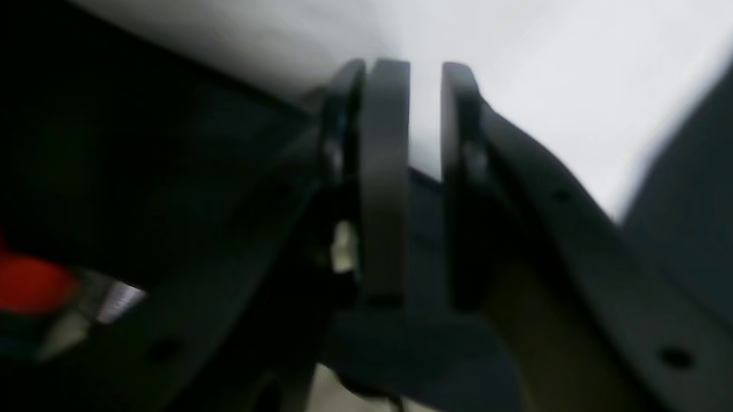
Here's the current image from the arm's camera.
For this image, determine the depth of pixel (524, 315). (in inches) The estimated depth of pixel (524, 315) from the camera is 3.2 inches.
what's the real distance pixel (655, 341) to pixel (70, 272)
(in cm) The straight-line distance between pixel (655, 341) and pixel (70, 272) is 17.7 centimetres.
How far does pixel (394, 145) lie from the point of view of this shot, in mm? In this image, the depth of pixel (394, 145) is roughly 91 millimetres.
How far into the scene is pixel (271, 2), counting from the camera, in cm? Relative to the camera, pixel (271, 2) sits at a depth of 16.7 centimetres.
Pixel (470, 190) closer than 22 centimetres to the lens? Yes
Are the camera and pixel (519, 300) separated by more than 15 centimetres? No
